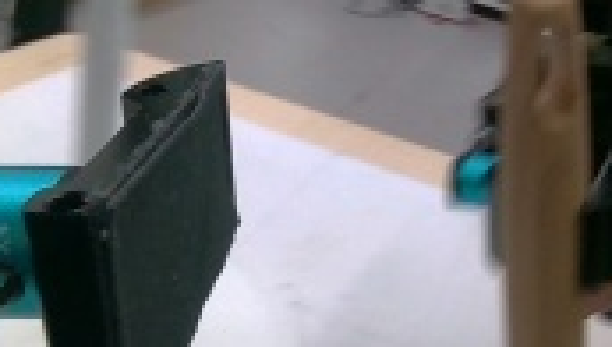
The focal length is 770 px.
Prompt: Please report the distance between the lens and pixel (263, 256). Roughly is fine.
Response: 50 cm

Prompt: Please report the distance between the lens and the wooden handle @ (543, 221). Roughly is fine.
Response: 18 cm

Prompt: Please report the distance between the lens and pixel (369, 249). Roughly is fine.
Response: 52 cm

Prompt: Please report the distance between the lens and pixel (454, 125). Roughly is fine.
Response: 239 cm

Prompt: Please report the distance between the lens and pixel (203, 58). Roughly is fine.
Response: 254 cm

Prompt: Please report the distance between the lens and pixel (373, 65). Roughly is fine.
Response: 274 cm

